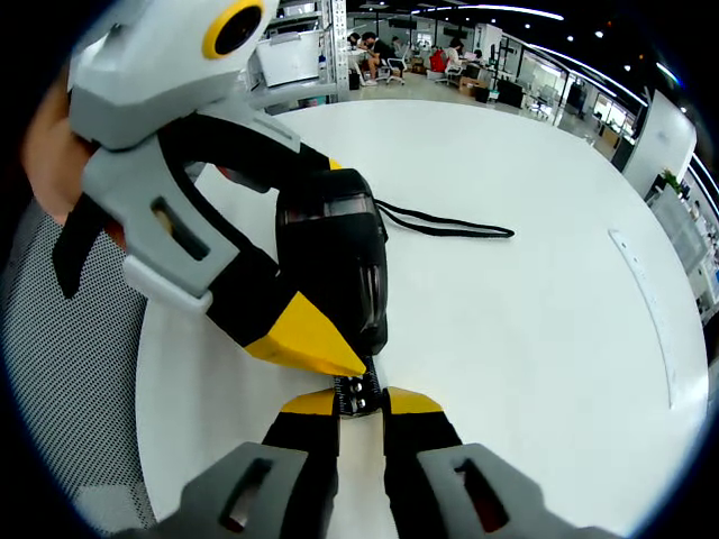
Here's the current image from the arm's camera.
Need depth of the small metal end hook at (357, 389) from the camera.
11.2 cm.
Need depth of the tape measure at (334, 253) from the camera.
8.5 cm.
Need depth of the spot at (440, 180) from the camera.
23.2 cm.
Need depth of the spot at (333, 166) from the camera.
13.2 cm.
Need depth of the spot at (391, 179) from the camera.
23.2 cm.
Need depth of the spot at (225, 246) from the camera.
6.4 cm.
